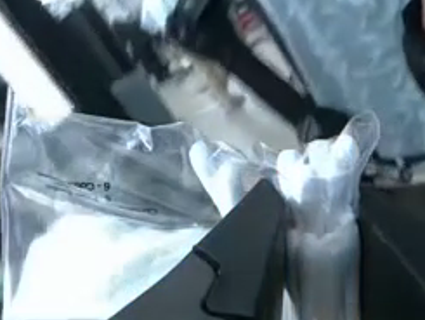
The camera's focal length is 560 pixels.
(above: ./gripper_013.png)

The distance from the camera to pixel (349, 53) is 8 feet.
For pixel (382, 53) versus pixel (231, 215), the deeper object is pixel (382, 53).
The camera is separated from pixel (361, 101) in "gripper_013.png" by 9 feet.
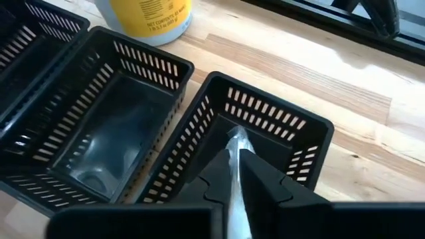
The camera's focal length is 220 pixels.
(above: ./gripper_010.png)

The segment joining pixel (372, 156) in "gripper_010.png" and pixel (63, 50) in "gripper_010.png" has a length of 1 foot.
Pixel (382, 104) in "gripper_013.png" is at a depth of 9 feet.
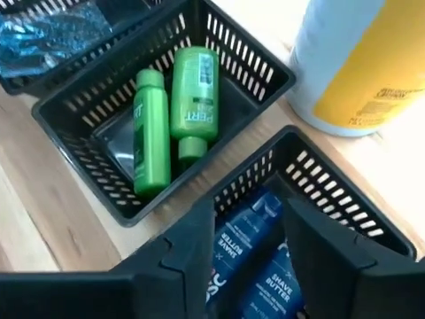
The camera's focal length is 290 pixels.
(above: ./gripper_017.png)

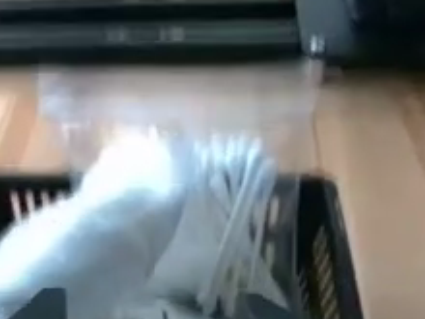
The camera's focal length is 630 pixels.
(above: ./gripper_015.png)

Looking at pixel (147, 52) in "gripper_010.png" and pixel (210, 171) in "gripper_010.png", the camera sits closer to pixel (210, 171) in "gripper_010.png".
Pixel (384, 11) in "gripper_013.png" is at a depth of 8 feet.
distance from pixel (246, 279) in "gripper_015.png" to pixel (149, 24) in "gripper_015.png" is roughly 1 foot
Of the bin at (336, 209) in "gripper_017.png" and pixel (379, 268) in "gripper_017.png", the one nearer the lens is pixel (379, 268) in "gripper_017.png".
